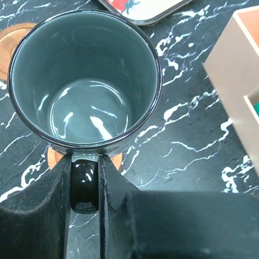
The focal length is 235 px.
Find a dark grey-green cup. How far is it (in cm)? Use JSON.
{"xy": [84, 80], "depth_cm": 18.2}
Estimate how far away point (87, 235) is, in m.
0.253
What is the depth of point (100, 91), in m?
0.182
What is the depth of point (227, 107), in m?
0.301
